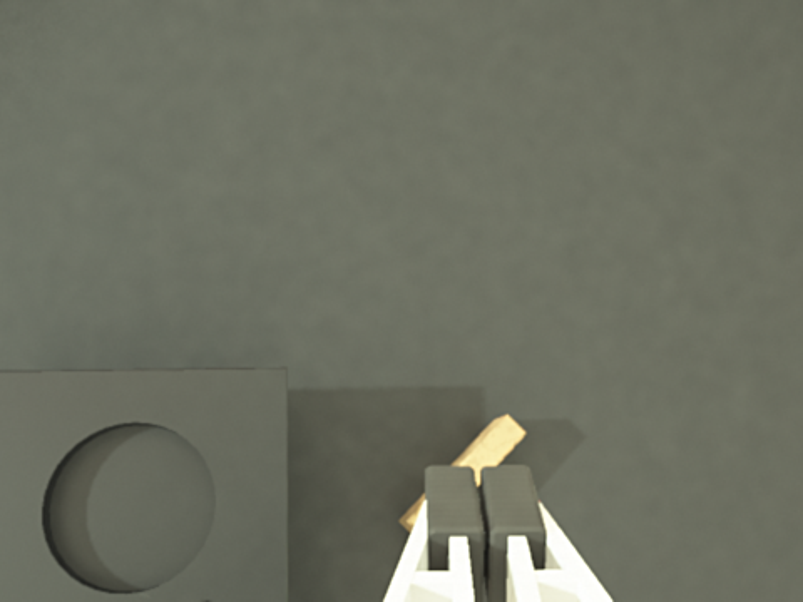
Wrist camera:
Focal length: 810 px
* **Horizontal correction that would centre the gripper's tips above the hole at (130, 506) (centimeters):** 7 centimetres
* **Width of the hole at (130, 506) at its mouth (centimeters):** 5 centimetres
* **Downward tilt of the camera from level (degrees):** 73 degrees
